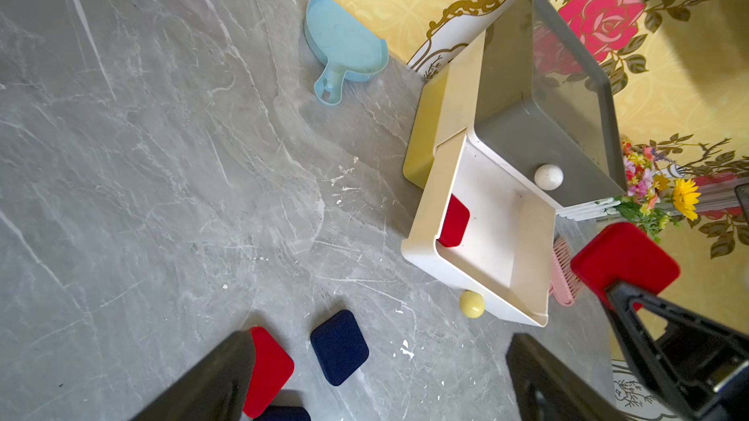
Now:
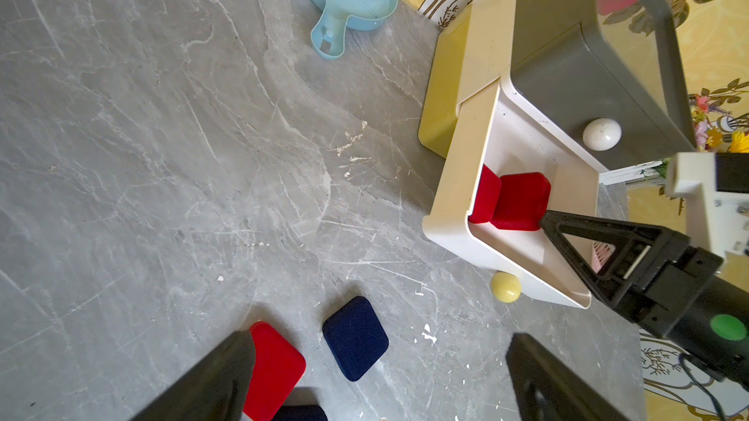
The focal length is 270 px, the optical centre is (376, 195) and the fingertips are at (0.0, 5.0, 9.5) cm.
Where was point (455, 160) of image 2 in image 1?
[429, 193]
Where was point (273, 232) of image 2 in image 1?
[272, 248]
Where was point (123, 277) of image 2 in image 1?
[144, 281]
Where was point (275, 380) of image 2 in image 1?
[267, 379]
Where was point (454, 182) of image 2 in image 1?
[427, 211]
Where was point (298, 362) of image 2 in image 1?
[288, 364]
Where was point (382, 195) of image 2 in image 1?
[369, 221]
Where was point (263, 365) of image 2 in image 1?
[257, 364]
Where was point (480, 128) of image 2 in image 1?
[450, 169]
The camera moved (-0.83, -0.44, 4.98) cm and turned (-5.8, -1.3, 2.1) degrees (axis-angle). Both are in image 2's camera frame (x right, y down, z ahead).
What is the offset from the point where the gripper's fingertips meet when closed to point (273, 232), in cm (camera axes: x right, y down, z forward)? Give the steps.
Match in image 1: (272, 248)
Lens distortion: small
With the camera's turn undone = (272, 248) rotated by (5.8, 1.3, -2.1) degrees = (282, 223)
Disparity in x = 282 - 273 = 9 px, too small to triangulate
Depth by eye ≈ 26.7 cm
Right of the camera ≈ -10.2 cm
Down from the camera ≈ 3.4 cm
From the fingertips = (right, down, depth) - fingertips = (-10.2, 3.4, 26.7) - (0.0, 5.0, 9.5) = (-10.2, -1.6, 17.2) cm
Is that point where the fingertips would close? no
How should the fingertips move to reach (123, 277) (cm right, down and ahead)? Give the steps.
Match in image 1: (144, 281)
Lens distortion: small
With the camera's turn undone = (144, 281) rotated by (5.8, 1.3, -2.1) degrees = (163, 258)
Disparity in x = 163 - 123 = 40 px
Pixels from centre = 163 - 376 = -213 px
Depth = (focal length * move right - pixels from centre * move ahead) / disparity = (270 * (-0.83) - (-213) * 4.98) / 40 = (-224.1 - (-1060.74)) / 40 = 836.64 / 40 = 20.9 cm
Right of the camera ≈ -19.6 cm
Down from the camera ≈ 6.0 cm
From the fingertips = (right, down, depth) - fingertips = (-19.6, 6.0, 20.9) - (0.0, 5.0, 9.5) = (-19.6, 1.0, 11.4) cm
Is that point where the fingertips would close? no
